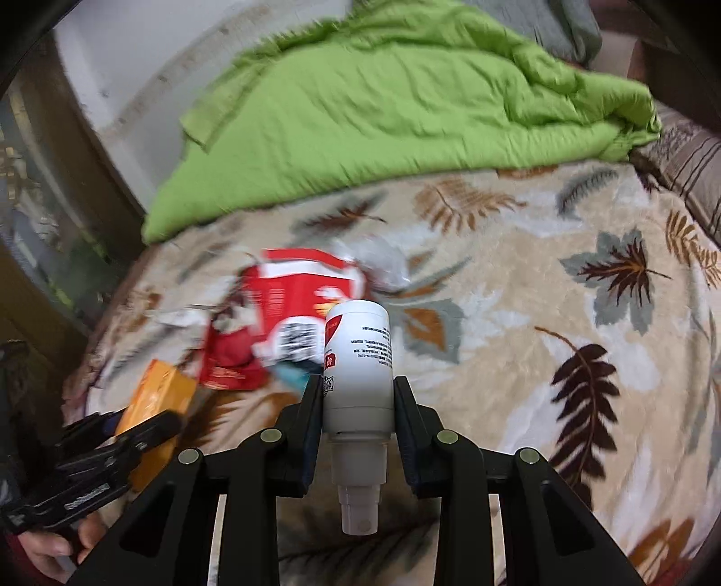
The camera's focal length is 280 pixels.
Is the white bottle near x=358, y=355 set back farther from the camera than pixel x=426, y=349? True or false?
false

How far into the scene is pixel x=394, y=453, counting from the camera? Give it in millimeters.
~159 millimeters

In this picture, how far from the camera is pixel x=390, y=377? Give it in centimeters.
~11.2 centimeters

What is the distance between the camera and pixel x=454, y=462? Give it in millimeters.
~68 millimeters

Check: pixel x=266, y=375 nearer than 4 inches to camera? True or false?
false

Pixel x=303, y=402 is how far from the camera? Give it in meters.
~0.099 meters

